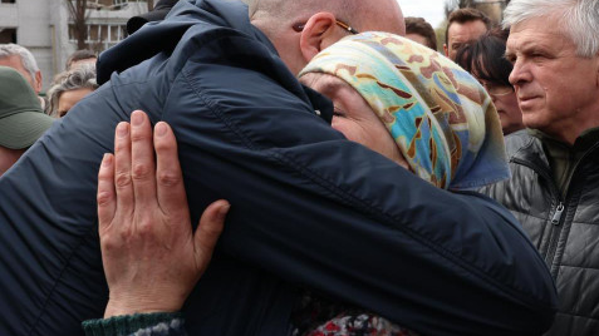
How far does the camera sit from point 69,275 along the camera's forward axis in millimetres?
1334

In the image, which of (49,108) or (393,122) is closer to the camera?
(393,122)

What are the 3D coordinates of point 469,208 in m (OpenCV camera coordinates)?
(0.27, 0.06, 1.30)

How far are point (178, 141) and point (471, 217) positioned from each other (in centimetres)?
49

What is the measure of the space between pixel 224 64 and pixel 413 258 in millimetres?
470

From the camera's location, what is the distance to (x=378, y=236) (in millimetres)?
1233

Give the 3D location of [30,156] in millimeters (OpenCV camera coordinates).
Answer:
(-499, -22, 1441)

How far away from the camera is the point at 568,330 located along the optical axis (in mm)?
2551

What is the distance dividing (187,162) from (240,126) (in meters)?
0.11

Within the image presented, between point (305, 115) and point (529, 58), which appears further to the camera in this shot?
point (529, 58)

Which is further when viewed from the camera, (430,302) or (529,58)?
(529,58)

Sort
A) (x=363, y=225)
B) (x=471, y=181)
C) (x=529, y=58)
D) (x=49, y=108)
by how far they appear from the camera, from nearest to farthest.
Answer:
(x=363, y=225) < (x=471, y=181) < (x=529, y=58) < (x=49, y=108)

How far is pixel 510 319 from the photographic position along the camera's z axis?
4.24 ft

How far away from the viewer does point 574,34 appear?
276 cm

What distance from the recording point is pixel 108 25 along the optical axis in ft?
143

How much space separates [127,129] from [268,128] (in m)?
0.25

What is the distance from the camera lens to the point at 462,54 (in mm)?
4486

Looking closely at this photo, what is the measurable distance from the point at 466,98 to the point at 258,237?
49 centimetres

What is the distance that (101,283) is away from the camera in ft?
4.40

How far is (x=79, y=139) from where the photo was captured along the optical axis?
1.39 meters

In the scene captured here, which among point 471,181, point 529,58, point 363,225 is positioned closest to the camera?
point 363,225

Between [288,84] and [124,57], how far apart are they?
0.36 meters

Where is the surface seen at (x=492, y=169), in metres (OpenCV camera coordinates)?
(0.37, 0.00, 1.52)
